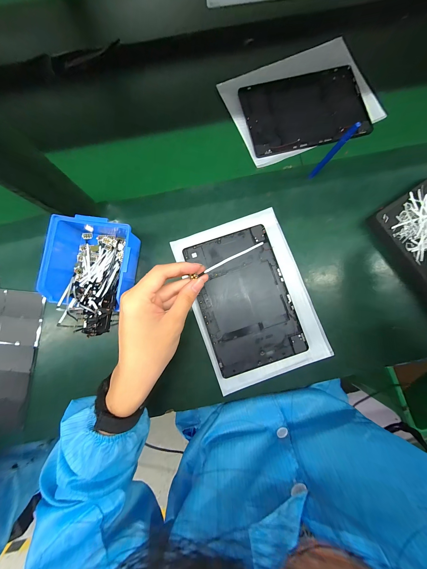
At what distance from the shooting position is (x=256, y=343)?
34.8 cm

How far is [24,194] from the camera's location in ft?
0.852

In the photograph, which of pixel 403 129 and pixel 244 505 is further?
pixel 403 129

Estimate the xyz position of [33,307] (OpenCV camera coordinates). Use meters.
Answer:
(-0.316, 0.040, 0.353)

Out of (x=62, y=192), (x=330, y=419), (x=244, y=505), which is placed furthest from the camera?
(x=330, y=419)

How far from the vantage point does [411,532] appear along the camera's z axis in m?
0.189

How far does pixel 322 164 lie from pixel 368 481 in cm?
45.2

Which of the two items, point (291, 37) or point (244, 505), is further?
point (291, 37)

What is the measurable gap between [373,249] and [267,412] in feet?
1.192

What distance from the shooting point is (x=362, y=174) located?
37.1 centimetres

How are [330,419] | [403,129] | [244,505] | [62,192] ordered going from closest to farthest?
1. [244,505]
2. [62,192]
3. [330,419]
4. [403,129]

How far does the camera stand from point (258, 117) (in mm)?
402

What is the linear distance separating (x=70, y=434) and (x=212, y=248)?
0.319 meters

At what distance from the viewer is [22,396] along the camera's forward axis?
1.130 feet

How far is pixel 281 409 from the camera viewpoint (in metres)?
0.367

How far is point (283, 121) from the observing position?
402 mm

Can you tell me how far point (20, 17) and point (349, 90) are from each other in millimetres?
826

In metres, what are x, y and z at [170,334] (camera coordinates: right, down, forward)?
(-0.045, 0.053, 0.215)

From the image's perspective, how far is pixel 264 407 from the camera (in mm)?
376

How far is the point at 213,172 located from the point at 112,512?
538 millimetres

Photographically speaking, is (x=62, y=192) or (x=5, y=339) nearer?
(x=62, y=192)

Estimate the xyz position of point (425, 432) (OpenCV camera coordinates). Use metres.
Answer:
(0.422, 0.295, 0.401)

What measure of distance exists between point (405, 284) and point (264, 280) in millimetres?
259
